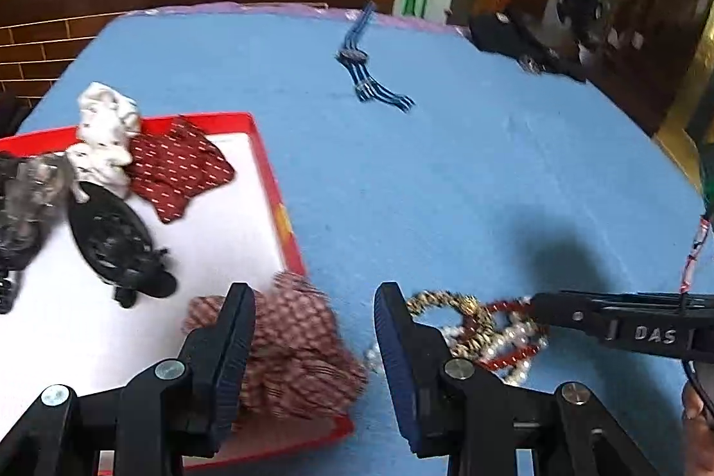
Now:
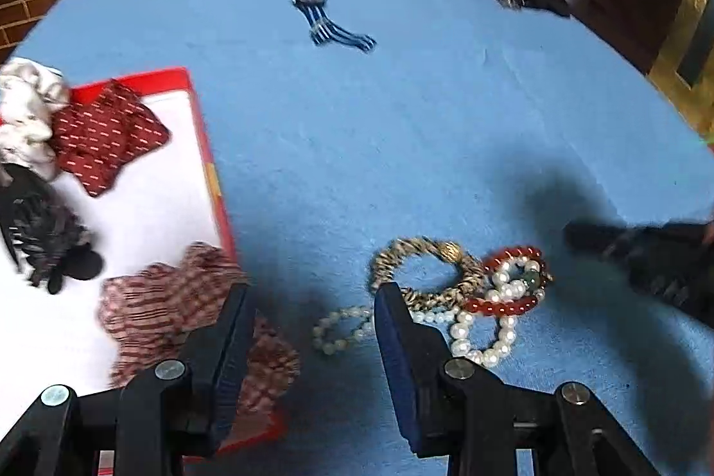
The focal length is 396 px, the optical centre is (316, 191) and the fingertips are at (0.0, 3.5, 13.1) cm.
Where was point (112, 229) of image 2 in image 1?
[184, 254]
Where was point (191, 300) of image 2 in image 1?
[289, 318]
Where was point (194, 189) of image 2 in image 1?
[260, 225]
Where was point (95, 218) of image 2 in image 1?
[169, 242]
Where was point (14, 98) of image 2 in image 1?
[99, 122]
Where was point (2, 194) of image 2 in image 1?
[78, 209]
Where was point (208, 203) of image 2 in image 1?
[274, 240]
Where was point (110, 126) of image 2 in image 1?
[188, 160]
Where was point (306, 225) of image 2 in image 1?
[358, 266]
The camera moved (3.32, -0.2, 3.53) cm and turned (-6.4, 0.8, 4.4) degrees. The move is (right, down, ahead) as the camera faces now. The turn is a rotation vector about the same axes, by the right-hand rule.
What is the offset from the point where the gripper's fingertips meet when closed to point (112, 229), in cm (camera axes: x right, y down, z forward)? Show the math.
In image 1: (184, 254)
Lens distortion: too large to triangulate
Depth ≈ 21.0 cm
Right of the camera ≈ -12.0 cm
Down from the camera ≈ 2.2 cm
Offset = (right, down, depth) − fingertips = (-12.0, 2.2, 21.0) − (0.0, 3.5, 13.1) = (-12.0, -1.3, 7.9) cm
Is that point where the fingertips would close? no
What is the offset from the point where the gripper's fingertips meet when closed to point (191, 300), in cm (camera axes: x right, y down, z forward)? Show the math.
In image 1: (289, 318)
Lens distortion: small
With the camera's turn undone = (289, 318) rotated by (6.4, -0.8, -4.4) degrees = (292, 273)
Disparity in x = 292 − 191 = 101 px
Pixels from centre = 292 − 316 = -24 px
Depth = (focal length × move right − pixels from centre × move ahead) ÷ disparity = (396 × 3.32 − (-24) × 3.53) ÷ 101 = (1314.72 − (-84.72)) ÷ 101 = 1399.44 ÷ 101 = 13.9 cm
Right of the camera ≈ -4.6 cm
Down from the camera ≈ 4.0 cm
Offset = (right, down, depth) − fingertips = (-4.6, 4.0, 13.9) − (0.0, 3.5, 13.1) = (-4.6, 0.5, 0.8) cm
Is that point where the fingertips would close? maybe
